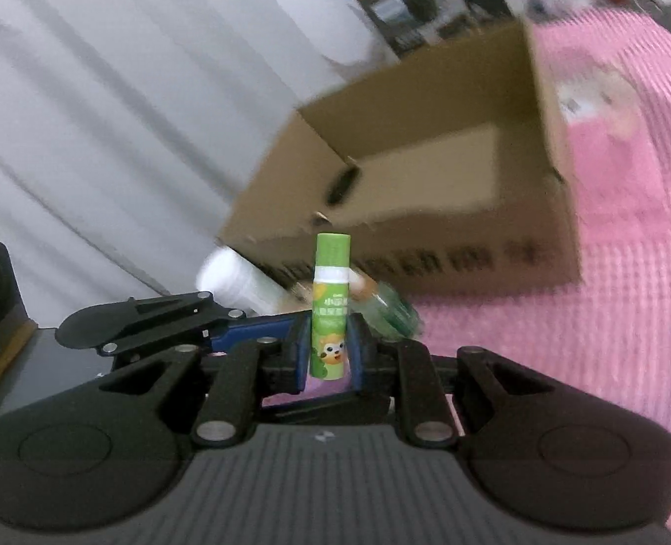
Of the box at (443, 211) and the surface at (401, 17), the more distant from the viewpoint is the surface at (401, 17).
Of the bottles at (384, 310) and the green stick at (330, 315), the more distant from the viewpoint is the bottles.
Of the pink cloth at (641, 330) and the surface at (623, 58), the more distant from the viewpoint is the surface at (623, 58).
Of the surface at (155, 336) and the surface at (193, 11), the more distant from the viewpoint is the surface at (193, 11).
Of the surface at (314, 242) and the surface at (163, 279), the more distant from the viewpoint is the surface at (163, 279).
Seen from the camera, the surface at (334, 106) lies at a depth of 408 millimeters.
